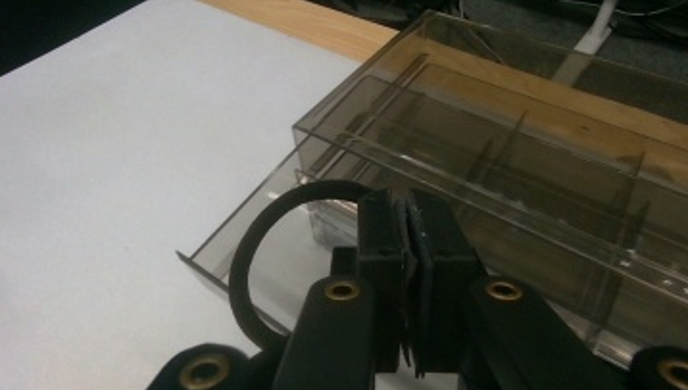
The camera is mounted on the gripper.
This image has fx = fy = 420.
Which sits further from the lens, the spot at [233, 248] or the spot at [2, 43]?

the spot at [2, 43]

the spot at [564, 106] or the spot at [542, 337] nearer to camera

the spot at [542, 337]

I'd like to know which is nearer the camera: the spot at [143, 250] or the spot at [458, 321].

the spot at [458, 321]

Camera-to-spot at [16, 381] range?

23.6 centimetres

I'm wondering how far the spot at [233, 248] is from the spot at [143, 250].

13.3 centimetres

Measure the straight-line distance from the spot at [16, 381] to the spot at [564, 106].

34.9 centimetres

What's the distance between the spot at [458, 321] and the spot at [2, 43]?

62.6 centimetres

